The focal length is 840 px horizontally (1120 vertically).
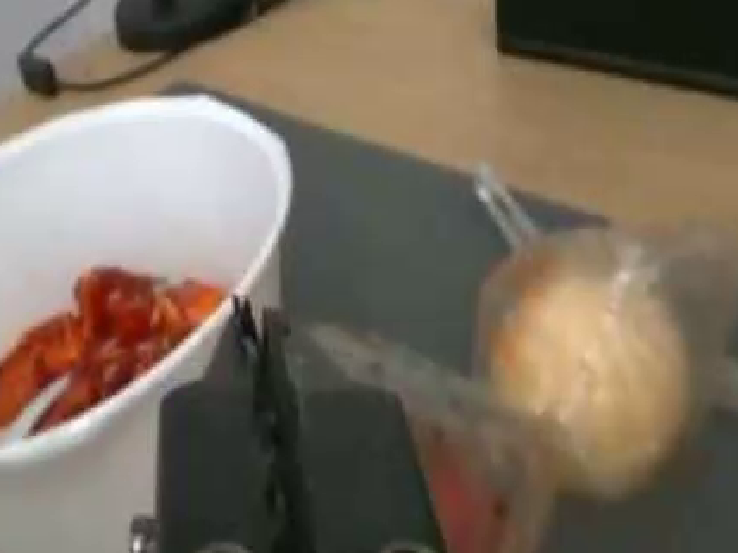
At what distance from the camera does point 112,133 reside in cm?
44.4

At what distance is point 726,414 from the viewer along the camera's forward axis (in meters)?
0.378

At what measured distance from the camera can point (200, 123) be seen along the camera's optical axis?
422mm

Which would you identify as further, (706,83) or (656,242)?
(706,83)

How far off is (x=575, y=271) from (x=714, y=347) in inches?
2.25

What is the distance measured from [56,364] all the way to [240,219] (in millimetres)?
117

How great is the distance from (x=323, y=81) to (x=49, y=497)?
0.447 meters

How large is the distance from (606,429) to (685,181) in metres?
0.204

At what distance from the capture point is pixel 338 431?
11.4 centimetres

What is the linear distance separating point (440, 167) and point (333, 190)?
0.224 ft

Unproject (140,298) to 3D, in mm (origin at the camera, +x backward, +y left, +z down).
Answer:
(-404, 113, 8)

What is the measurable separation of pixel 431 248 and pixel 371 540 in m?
0.402

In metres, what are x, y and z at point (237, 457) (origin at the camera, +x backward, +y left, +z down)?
(-0.112, 0.018, 0.018)

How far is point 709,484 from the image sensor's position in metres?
0.350

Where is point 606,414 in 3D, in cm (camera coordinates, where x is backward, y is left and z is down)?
(-34.7, -8.9, 4.1)

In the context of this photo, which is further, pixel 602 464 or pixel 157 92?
pixel 157 92

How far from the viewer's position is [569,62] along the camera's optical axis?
641mm

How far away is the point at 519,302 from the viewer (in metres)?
0.377

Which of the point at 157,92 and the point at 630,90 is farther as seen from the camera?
the point at 157,92

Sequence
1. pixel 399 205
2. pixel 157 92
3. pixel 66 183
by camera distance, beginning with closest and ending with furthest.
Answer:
pixel 66 183
pixel 399 205
pixel 157 92

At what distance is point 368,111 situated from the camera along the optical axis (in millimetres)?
639

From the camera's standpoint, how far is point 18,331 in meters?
0.453

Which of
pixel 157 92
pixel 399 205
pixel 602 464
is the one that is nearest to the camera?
pixel 602 464
